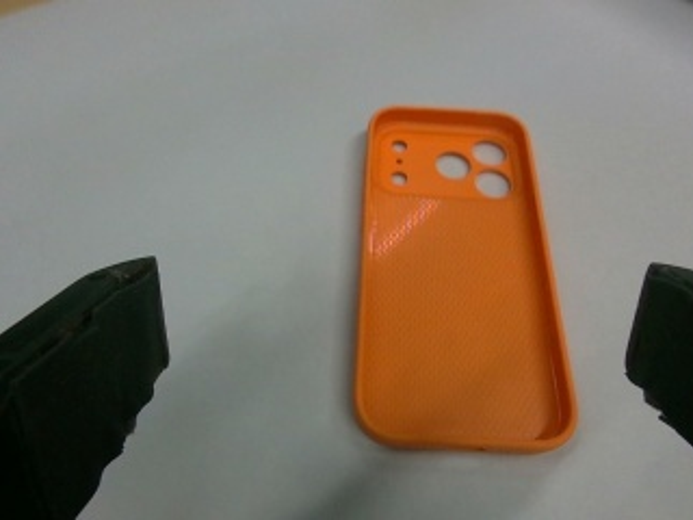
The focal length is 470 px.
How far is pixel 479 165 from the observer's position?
0.22 m

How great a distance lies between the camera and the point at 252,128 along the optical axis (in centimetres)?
23.4

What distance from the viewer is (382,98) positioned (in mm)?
248

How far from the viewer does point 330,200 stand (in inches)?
8.32

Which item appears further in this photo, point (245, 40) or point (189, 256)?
point (245, 40)

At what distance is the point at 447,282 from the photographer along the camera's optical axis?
189 millimetres

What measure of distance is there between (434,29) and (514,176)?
0.12m

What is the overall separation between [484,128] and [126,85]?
18.9 cm

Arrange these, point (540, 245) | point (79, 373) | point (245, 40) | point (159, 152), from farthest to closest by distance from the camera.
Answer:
point (245, 40), point (159, 152), point (540, 245), point (79, 373)

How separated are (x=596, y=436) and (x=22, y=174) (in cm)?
26.2

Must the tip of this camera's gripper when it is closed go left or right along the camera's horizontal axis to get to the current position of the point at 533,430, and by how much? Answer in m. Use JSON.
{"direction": "right", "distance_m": 0.053}

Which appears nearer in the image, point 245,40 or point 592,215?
point 592,215

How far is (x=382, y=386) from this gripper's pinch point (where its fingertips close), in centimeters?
6.7

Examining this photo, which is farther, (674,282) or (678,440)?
(678,440)

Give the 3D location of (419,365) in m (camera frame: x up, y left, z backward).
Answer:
(-0.038, -0.027, -0.171)

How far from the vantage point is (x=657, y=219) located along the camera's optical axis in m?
0.21

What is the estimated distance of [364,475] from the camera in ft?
0.50

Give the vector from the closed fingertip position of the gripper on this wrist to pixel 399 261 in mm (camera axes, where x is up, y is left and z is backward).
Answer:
(6, -10, -82)

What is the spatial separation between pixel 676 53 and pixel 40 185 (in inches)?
13.88

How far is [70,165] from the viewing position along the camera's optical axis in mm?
219

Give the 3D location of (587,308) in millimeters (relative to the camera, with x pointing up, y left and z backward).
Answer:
(-19, -96, -186)

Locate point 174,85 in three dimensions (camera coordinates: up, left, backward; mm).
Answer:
(93, 92, -250)

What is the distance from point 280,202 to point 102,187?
8.1cm

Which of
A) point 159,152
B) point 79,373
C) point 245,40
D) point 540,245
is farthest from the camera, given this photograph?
point 245,40

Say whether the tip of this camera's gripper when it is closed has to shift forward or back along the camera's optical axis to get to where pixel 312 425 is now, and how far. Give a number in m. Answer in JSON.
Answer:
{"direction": "forward", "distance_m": 0.048}

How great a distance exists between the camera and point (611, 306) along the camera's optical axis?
0.19 m

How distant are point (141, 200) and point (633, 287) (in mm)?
214
